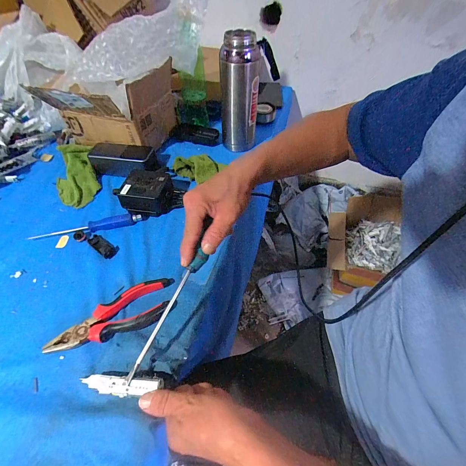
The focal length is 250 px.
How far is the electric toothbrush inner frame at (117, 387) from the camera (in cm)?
28.7
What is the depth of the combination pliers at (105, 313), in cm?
34.4
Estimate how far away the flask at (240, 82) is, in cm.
53.4
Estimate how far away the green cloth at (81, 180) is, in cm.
52.7
